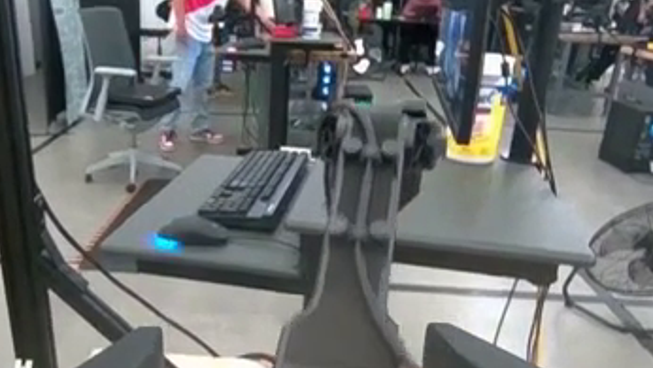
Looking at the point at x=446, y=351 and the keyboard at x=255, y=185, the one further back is the keyboard at x=255, y=185.
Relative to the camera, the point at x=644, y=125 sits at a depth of 4961 mm.
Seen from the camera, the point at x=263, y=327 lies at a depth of 2410 mm.
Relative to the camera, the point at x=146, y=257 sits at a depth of 999 mm.
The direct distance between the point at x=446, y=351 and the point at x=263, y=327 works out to 2393 mm.
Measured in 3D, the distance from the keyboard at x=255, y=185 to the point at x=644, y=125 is 4465 mm.
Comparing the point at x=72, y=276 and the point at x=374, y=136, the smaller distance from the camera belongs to the point at x=374, y=136.
